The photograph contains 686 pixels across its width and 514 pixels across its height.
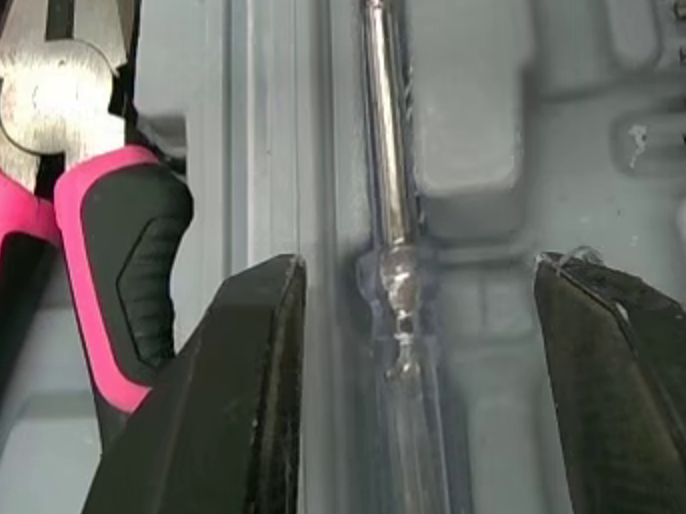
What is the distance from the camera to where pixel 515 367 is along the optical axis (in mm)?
112

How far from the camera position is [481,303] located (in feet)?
0.376

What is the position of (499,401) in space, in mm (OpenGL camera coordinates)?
(22, -20, -111)

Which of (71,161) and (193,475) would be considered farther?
(71,161)

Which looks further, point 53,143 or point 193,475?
point 53,143

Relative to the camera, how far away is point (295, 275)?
3.75 inches

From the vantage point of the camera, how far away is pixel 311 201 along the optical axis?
0.376 ft

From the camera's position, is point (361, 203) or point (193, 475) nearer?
point (193, 475)

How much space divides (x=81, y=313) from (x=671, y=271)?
8.7 centimetres

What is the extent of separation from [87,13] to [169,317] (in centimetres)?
5.7

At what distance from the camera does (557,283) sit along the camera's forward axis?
0.297 feet

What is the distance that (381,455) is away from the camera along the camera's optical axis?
0.110 m

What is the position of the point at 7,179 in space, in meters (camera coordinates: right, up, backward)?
(-0.055, 0.013, -0.128)

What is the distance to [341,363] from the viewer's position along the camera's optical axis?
110mm

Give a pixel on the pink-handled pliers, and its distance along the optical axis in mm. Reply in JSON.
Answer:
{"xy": [51, 177], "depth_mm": 134}

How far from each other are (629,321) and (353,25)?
0.225 ft

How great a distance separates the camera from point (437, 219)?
0.378ft

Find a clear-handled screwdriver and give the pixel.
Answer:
(391, 239)
